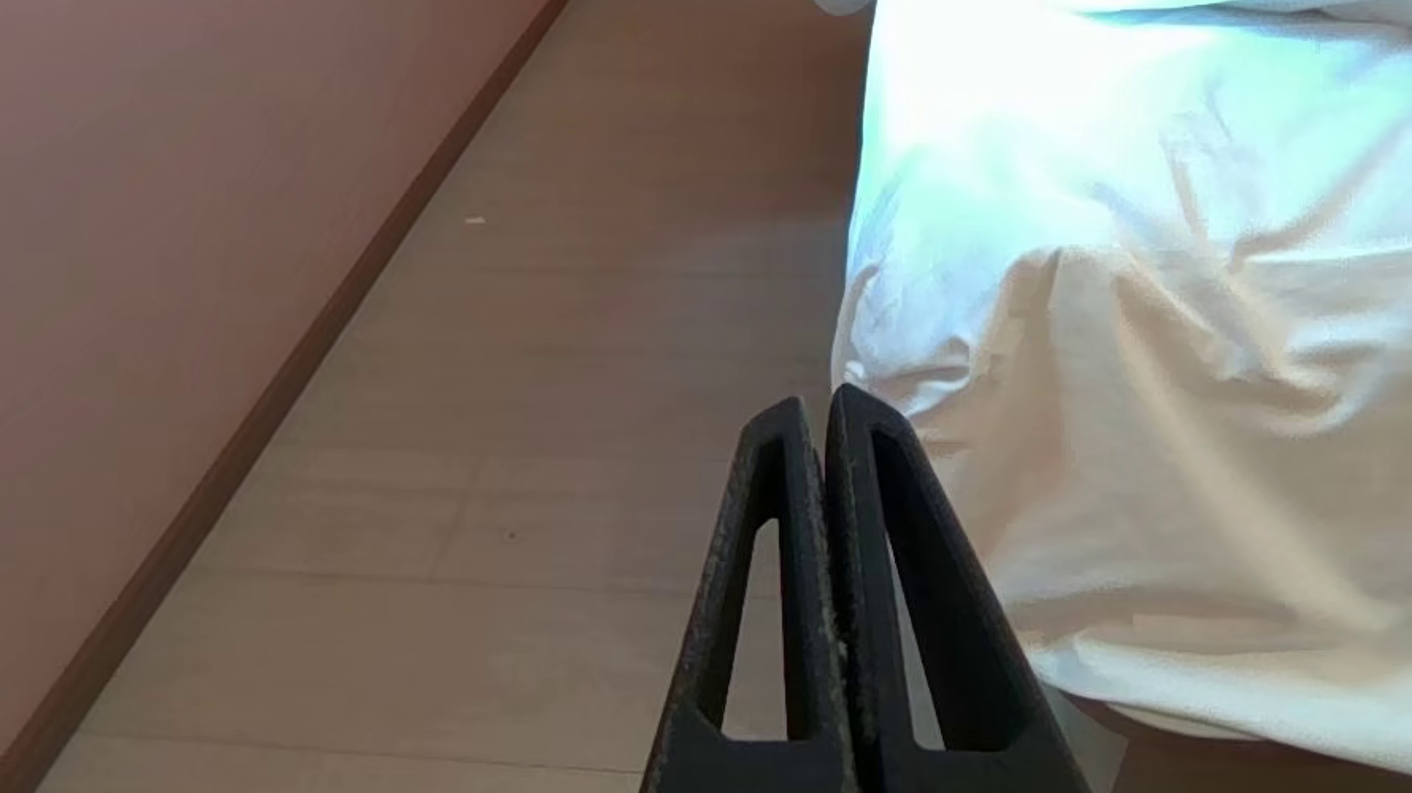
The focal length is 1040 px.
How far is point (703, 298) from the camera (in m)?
1.377
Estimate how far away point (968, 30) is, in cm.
54.4
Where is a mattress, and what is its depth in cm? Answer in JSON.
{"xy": [1293, 306], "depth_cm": 42.1}
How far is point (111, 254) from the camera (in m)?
0.935
